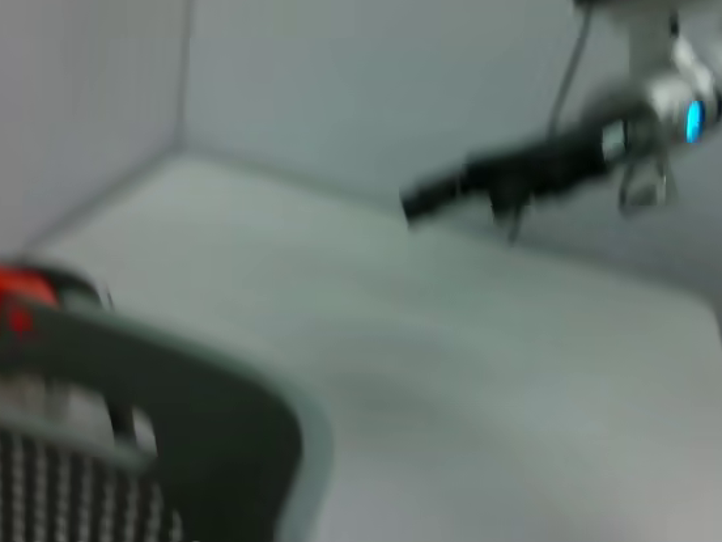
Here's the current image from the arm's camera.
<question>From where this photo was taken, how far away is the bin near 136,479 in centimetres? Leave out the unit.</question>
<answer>31.0</answer>
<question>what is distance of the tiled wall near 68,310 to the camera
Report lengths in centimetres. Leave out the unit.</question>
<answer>Not in frame</answer>
